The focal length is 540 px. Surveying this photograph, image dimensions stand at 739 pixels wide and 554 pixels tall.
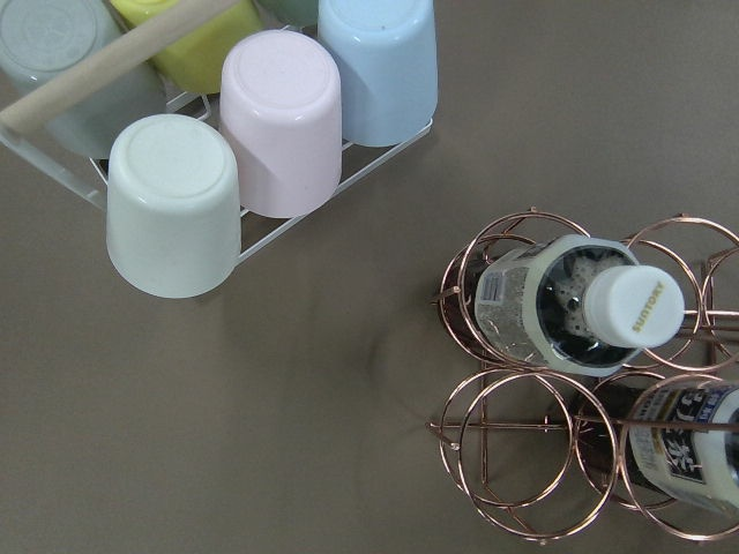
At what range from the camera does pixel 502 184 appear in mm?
420

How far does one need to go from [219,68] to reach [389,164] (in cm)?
14.4

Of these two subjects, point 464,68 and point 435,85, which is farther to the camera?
point 464,68

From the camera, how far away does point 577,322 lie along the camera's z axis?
22.5 centimetres

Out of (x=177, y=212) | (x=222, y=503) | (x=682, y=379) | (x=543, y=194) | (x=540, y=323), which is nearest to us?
(x=540, y=323)

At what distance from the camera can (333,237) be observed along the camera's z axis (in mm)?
409

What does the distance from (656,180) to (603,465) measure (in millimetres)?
228

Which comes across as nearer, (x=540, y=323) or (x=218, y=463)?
(x=540, y=323)

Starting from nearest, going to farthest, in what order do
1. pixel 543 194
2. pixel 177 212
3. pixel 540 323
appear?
pixel 540 323 → pixel 177 212 → pixel 543 194

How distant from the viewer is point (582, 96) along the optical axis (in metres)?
0.432

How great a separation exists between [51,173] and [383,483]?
28.8cm

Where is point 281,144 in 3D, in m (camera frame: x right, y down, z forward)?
(-0.046, -0.070, 0.278)

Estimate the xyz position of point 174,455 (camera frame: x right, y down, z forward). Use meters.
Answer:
(-0.139, 0.125, 0.383)

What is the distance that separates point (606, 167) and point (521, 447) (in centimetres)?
22.7

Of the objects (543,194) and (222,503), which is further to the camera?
(543,194)

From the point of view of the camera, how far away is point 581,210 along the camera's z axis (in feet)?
1.377

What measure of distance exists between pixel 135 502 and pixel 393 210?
281 mm

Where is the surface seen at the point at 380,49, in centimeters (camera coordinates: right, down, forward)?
(0.5, -11.9, 27.7)

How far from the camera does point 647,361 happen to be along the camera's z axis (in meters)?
0.402

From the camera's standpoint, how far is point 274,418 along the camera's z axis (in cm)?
38.9

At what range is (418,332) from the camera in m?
0.402

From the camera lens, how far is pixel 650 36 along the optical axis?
17.42 inches

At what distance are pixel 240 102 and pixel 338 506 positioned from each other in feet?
0.913
